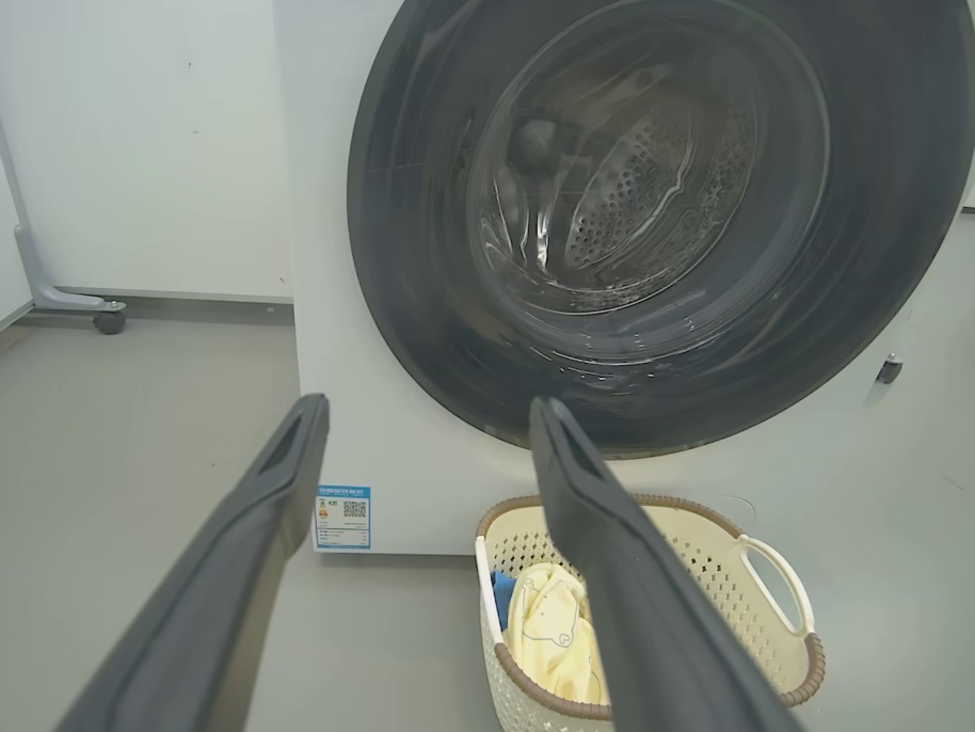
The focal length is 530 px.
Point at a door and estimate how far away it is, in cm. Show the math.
Position in the image: (406, 229)
Opposite edges: (347, 211), (954, 211)
Span in pixels = 954 - 347 = 607 px
Actual span ≈ 46.8 cm
Distance = focal length * actual span / span in pixels = 530 * 46.8 / 607 = 40.9 cm
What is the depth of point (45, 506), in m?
0.692
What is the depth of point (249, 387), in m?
0.953
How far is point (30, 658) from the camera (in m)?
0.517
